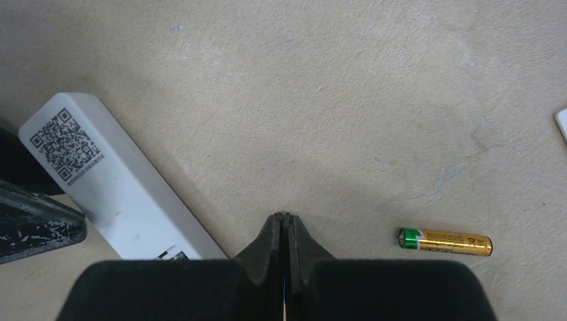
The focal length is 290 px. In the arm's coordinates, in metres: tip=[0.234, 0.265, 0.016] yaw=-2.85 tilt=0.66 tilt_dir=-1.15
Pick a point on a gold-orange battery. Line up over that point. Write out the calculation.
Gold-orange battery: at (426, 240)
Where the gripper would land: (286, 212)
Error right in the picture ≈ 0.070 m
Error up in the picture ≈ -0.010 m
Picture right, in the arm's axes = (cos(yaw), sin(yaw)) = (cos(-2.85), sin(-2.85)) = (-0.958, -0.287)
Picture up, in the arm's axes = (-sin(yaw), cos(yaw)) = (0.287, -0.958)
Move = error right × picture right + error up × picture up = 0.070 × (-0.958, -0.287) + (-0.010) × (0.287, -0.958) = (-0.070, -0.011) m
Target = tip + move = (0.234, 0.265) + (-0.070, -0.011) = (0.164, 0.254) m
Length of the move = √((-0.070)² + (-0.011)²) = 0.071 m
Lined up before the move (within 0.02 m)? 0.071 ≥ 0.02, so no
